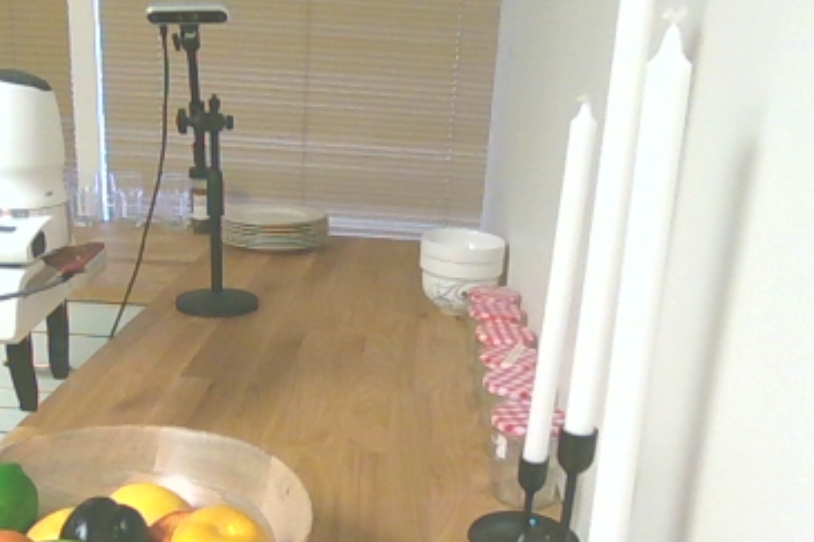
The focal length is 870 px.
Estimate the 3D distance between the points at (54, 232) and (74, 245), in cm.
11.8
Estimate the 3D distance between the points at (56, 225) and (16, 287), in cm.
8.6
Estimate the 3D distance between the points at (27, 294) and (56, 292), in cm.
7.6
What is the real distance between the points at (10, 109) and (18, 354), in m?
0.248
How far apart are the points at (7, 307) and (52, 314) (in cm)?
15.0
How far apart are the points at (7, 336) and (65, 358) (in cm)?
16.4
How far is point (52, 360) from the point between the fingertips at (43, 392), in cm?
4.6
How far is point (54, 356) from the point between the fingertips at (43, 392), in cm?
4.9
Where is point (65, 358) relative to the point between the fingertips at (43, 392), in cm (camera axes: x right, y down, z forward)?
1.5, -3.7, 3.1
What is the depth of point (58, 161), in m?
0.885
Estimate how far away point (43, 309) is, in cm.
92.9
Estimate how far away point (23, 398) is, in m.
0.940
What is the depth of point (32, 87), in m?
0.849
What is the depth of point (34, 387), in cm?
93.5
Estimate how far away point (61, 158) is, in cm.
88.8
